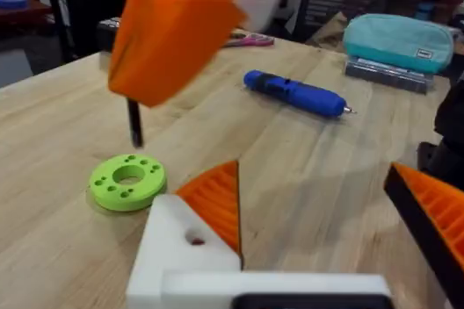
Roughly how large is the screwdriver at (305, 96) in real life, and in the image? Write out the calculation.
Physical size ≈ 22.9 cm
Edges: (244, 76), (355, 113)
Apparent size = √((355 − 244)² + (113 − 76)²) = 117 px
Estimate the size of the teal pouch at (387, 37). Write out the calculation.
Physical size ≈ 24.2 cm
Edges: (346, 28), (452, 53)
Apparent size = √((452 − 346)² + (53 − 28)²) = 109 px
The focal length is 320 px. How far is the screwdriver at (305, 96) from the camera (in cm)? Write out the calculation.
Depth = focal length × physical size / apparent size = 320 × 22.9 / 117 = 62.6 cm
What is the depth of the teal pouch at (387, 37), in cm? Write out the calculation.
Depth = focal length × physical size / apparent size = 320 × 24.2 / 109 = 71.0 cm
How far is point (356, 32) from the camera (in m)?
0.765
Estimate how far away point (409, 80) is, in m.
0.721
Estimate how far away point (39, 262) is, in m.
0.310
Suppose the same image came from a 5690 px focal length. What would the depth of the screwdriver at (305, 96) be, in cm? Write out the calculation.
Depth = focal length × physical size / apparent size = 5690 × 22.9 / 117 = 1113.7 cm
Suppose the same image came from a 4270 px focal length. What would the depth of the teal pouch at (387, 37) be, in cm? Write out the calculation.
Depth = focal length × physical size / apparent size = 4270 × 24.2 / 109 = 948.0 cm
